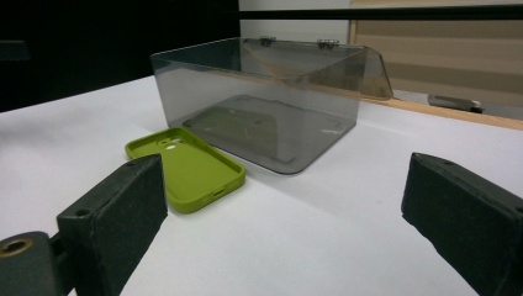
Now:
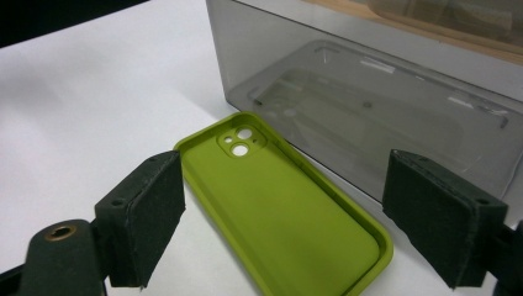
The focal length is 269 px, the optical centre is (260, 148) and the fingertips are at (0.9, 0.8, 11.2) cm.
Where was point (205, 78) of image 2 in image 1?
[158, 118]
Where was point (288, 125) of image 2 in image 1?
[205, 134]
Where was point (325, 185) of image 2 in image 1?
[217, 155]
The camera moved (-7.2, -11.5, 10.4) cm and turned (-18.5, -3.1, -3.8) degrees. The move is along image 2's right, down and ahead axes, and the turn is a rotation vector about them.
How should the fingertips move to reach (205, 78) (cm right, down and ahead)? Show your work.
Match in image 1: (158, 118)
Lens distortion: small
Without the rotation = (158, 118) rotated by (18.5, 3.1, 3.8) degrees = (171, 18)
Shift in y = 18 - 78 = -60 px
Pixels from centre = 18 - 148 = -130 px
Depth = (focal length · move down - pixels from centre · move ahead) / shift = (269 · (-11.5) - (-130) · 10.4) / (-60) = (-3093.5 - (-1352)) / (-60) = -1741.5 / (-60) = 29.0 cm
Right of the camera = (x - centre x) · depth / focal length = (205 - 260) · 29.0 / 269 = -5.9 cm
Down from the camera = (y - centre y) · depth / focal length = (78 - 148) · 29.0 / 269 = -7.5 cm
From the fingertips = (right, down, depth) - fingertips = (-5.9, -7.5, 29.0) - (0.9, 0.8, 11.2) = (-6.8, -8.3, 17.8) cm
If I closed now, would that point be between the fingertips? no
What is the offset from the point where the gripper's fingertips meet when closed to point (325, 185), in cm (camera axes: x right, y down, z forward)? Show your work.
Match in image 1: (217, 155)
Lens distortion: small
Without the rotation = (217, 155) rotated by (18.5, 3.1, 3.8) degrees = (233, 63)
Shift in y = 63 - 185 = -122 px
Pixels from centre = 63 - 148 = -85 px
Depth = (focal length · move down - pixels from centre · move ahead) / shift = (269 · (-11.5) - (-85) · 10.4) / (-122) = (-3093.5 - (-884)) / (-122) = -2209.5 / (-122) = 18.1 cm
Right of the camera = (x - centre x) · depth / focal length = (325 - 260) · 18.1 / 269 = 4.4 cm
Down from the camera = (y - centre y) · depth / focal length = (185 - 148) · 18.1 / 269 = 2.5 cm
From the fingertips = (right, down, depth) - fingertips = (4.4, 2.5, 18.1) - (0.9, 0.8, 11.2) = (3.5, 1.7, 6.9) cm
If I closed now, would that point be between the fingertips? no
